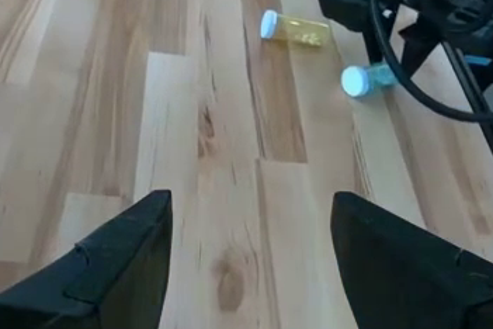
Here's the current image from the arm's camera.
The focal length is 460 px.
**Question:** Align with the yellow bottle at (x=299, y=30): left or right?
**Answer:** right

